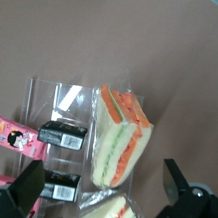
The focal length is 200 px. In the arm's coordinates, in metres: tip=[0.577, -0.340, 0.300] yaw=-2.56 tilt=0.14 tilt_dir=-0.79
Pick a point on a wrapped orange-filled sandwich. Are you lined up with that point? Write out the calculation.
Wrapped orange-filled sandwich: pixel (120, 140)
Going straight down, the gripper lands at: (111, 140)
Gap right in the image ≈ 0.010 m
Gap up in the image ≈ -0.002 m
Image right, in the arm's axes = (cos(yaw), sin(yaw)) = (cos(-2.56), sin(-2.56)) = (-0.836, -0.549)
Image up, in the arm's axes = (-sin(yaw), cos(yaw)) = (0.549, -0.836)
Move = gap right × image right + gap up × image up = 0.010 × (-0.836, -0.549) + (-0.002) × (0.549, -0.836) = (-0.009, -0.004) m
Target = tip + move = (0.577, -0.340) + (-0.009, -0.004) = (0.568, -0.344) m
Length of the move = √((-0.009)² + (-0.004)²) = 0.010 m
Lined up (within 0.02 m)? 0.010 < 0.02, so yes
